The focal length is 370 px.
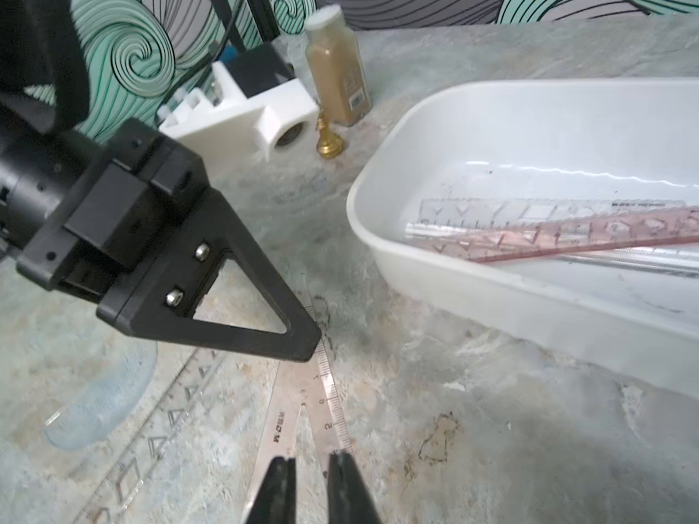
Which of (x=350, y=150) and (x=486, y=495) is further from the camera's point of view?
(x=350, y=150)

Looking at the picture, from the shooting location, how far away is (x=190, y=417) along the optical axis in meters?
0.238

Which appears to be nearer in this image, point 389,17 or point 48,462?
point 48,462

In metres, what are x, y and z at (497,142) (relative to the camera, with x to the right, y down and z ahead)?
(0.112, -0.087, 0.306)

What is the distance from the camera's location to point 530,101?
0.278m

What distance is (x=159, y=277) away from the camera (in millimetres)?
144

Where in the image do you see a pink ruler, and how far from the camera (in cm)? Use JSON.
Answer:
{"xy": [636, 227], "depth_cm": 24.7}

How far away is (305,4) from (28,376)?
0.682 m

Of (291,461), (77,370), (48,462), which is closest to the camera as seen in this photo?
(291,461)

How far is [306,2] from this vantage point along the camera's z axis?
66.6 centimetres

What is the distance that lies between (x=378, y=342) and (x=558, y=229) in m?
0.136

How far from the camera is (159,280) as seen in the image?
14.4cm

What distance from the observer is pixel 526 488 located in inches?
7.17

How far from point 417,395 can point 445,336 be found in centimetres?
3.9

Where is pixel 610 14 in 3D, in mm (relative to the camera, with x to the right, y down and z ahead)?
(282, -253, 445)

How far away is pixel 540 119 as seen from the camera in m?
0.283

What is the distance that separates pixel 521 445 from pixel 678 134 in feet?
0.661

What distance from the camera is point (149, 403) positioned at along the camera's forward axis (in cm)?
25.8
